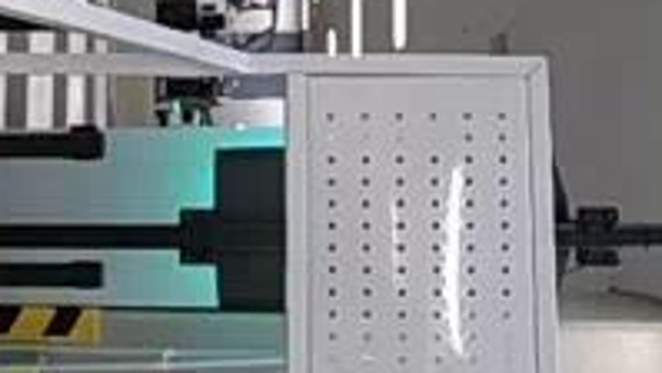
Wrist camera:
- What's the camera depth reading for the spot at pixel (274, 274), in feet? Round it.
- 5 feet
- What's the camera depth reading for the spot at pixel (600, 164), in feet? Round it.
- 10 feet
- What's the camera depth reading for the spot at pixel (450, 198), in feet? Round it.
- 2 feet
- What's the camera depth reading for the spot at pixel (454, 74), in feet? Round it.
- 2 feet
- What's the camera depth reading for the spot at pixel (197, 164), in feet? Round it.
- 7 feet
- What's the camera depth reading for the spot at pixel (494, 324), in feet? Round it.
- 2 feet
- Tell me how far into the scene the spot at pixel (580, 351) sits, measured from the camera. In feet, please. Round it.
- 7 feet
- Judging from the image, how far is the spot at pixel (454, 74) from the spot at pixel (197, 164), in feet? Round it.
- 6 feet
